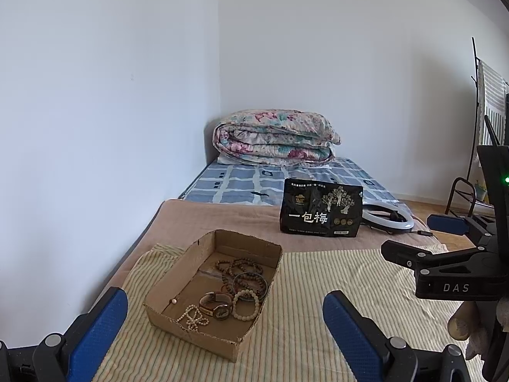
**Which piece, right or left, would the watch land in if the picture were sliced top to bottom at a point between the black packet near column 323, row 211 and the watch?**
left

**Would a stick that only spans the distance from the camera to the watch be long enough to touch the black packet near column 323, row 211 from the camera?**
no

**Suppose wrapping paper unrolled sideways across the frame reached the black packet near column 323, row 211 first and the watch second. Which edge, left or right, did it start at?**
right

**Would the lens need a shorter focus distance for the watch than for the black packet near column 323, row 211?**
yes

